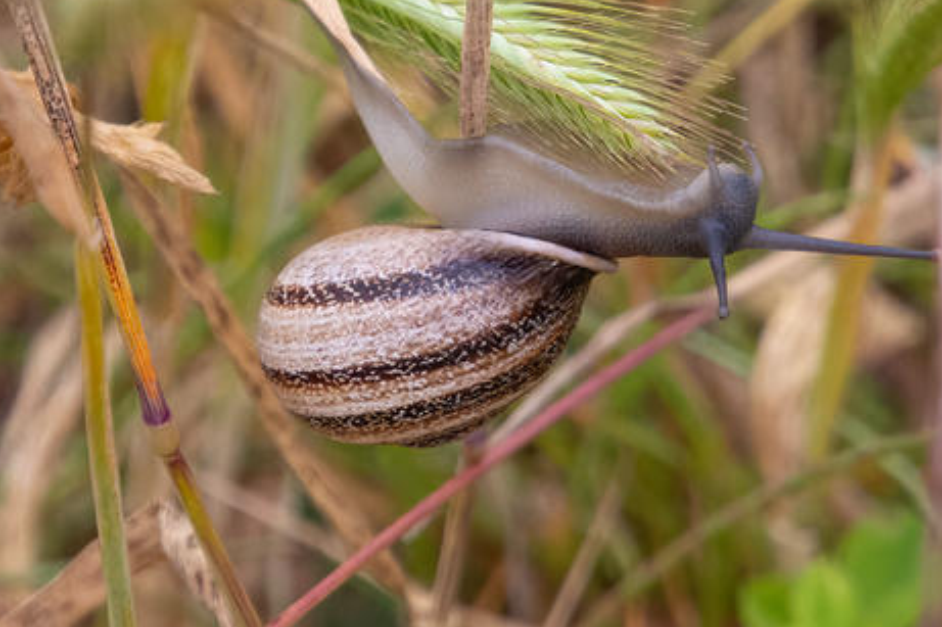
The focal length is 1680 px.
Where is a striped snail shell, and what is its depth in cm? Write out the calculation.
Pixel: (417, 329)
Edges: (262, 362), (614, 268)
Size in the image = √((614 − 262)² + (362 − 268)²) = 364 px
True size ≈ 2.6 cm
Depth = focal length × true size ÷ size in the image = 1680 × 2.6 ÷ 364 = 12.0 cm
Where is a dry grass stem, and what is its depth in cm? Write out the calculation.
Pixel: (258, 387)
Edges: (127, 174), (401, 595)
Size in the image = √((401 − 127)² + (595 − 174)²) = 502 px
True size ≈ 3.9 cm
Depth = focal length × true size ÷ size in the image = 1680 × 3.9 ÷ 502 = 13.1 cm
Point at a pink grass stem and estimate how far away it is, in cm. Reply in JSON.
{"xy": [483, 468], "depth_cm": 12.7}
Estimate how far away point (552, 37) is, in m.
0.121
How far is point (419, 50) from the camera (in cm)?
12.3
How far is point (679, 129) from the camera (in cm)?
12.0
